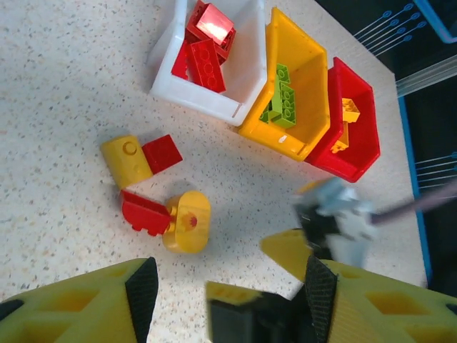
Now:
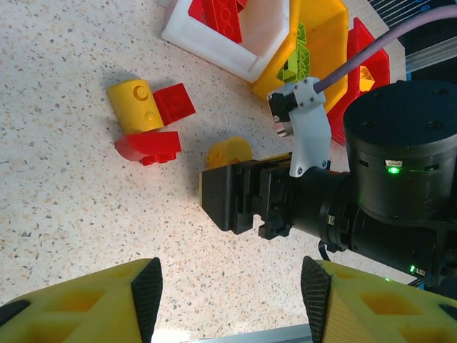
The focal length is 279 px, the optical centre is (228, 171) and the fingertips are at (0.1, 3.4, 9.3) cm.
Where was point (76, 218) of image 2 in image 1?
[72, 267]
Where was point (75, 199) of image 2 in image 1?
[71, 250]
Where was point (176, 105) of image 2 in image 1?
[163, 155]
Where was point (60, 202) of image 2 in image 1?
[57, 253]
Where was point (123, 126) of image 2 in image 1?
[115, 178]
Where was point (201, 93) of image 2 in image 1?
[189, 140]
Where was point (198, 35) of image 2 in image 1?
[182, 90]
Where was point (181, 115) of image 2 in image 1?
[168, 163]
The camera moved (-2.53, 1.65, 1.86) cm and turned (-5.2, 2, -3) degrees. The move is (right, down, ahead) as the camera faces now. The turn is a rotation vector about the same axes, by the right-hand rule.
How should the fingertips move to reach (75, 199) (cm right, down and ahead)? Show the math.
Same point in image 1: (71, 250)
Lens distortion: small
Corrected for the turn = (71, 250) rotated by (5.2, -2, 3) degrees = (58, 216)
Shift in x = 58 - 75 = -17 px
Pixels from centre = 58 - 228 = -170 px
Depth = (focal length * move right - pixels from centre * move ahead) / shift = (279 * (-2.53) - (-170) * 1.86) / (-17) = (-705.87 - (-316.2)) / (-17) = -389.67 / (-17) = 22.9 cm
Right of the camera ~ -12.7 cm
Down from the camera ~ 2.4 cm
Offset = (right, down, depth) - fingertips = (-12.7, 2.4, 22.9) - (0.1, 3.4, 9.3) = (-12.8, -1.0, 13.6) cm
Between the fingers? no
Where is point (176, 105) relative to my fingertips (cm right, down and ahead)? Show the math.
Same point in image 1: (163, 155)
Lens distortion: small
Corrected for the turn = (163, 155) rotated by (5.2, -2, 3) degrees = (154, 125)
Shift in x = 154 - 176 = -22 px
Pixels from centre = 154 - 228 = -74 px
Depth = (focal length * move right - pixels from centre * move ahead) / shift = (279 * (-2.53) - (-74) * 1.86) / (-22) = (-705.87 - (-137.64)) / (-22) = -568.23 / (-22) = 25.8 cm
Right of the camera = (x - centre x) * depth / focal length = (176 - 228) * 25.8 / 279 = -4.8 cm
Down from the camera = (y - centre y) * depth / focal length = (105 - 171) * 25.8 / 279 = -6.1 cm
Offset = (right, down, depth) - fingertips = (-4.8, -6.1, 25.8) - (0.1, 3.4, 9.3) = (-4.9, -9.5, 16.5) cm
Between the fingers? no
